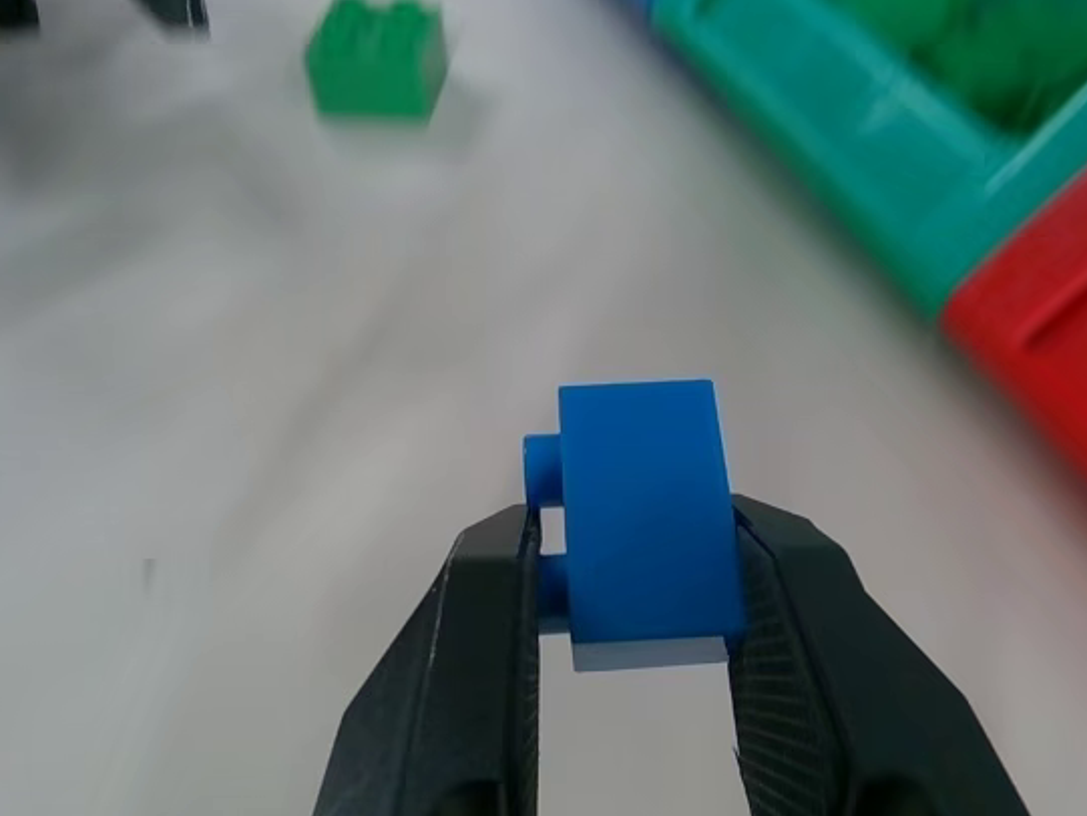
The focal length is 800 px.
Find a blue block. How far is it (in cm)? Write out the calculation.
Location: (631, 463)
Opposite edges: (565, 522), (729, 505)
Size in the image = √((729 - 565)² + (522 - 505)²) = 165 px
Real size ≈ 1.8 cm
Depth = focal length × real size / size in the image = 800 × 1.8 / 165 = 8.7 cm
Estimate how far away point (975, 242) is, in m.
0.145
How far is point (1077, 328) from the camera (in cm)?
13.3
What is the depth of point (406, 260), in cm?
20.9
